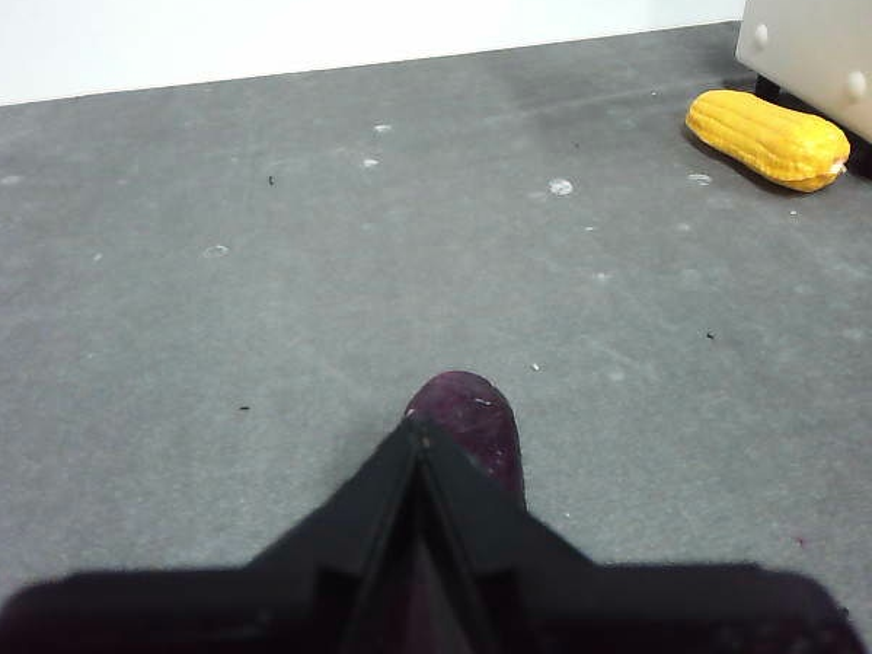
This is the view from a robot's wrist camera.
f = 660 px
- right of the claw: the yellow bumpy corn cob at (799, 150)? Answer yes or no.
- Yes
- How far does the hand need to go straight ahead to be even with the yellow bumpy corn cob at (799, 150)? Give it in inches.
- 11.7 inches more.
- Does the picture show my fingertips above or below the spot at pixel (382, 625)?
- The fingertips appear above the spot at pixel (382, 625) in the picture.
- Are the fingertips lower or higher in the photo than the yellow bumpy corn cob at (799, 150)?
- In the photo, the fingertips appear lower than the yellow bumpy corn cob at (799, 150).
